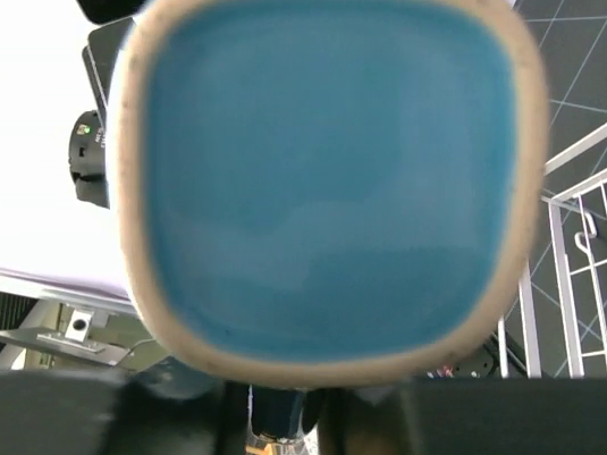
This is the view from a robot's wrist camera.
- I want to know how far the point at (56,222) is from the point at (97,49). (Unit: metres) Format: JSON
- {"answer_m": 0.765}
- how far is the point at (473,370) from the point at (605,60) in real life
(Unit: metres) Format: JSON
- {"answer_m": 0.421}
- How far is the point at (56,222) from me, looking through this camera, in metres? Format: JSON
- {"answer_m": 0.834}
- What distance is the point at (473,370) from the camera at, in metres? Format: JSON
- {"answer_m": 0.599}
